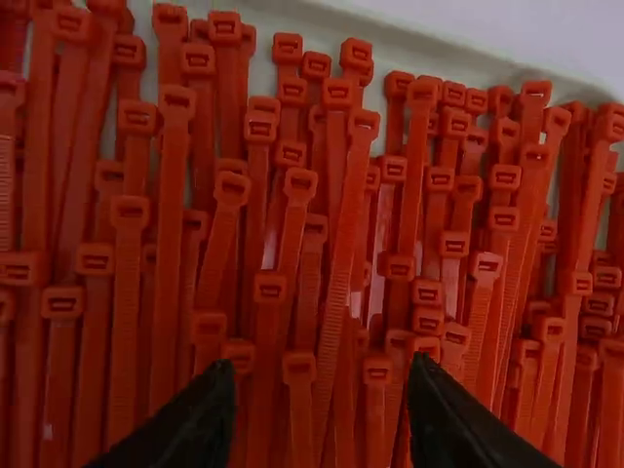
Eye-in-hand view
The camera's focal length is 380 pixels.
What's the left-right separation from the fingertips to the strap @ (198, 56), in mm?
Close to 34 millimetres left.
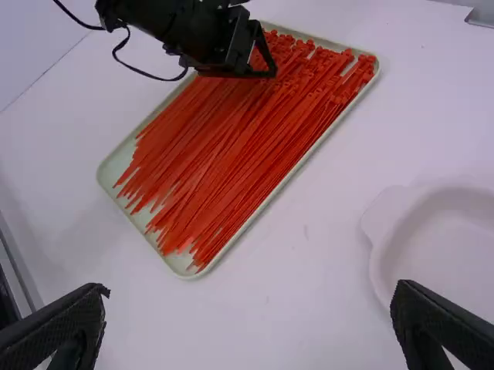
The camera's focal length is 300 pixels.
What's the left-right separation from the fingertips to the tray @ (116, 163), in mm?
Close to 204 millimetres left.
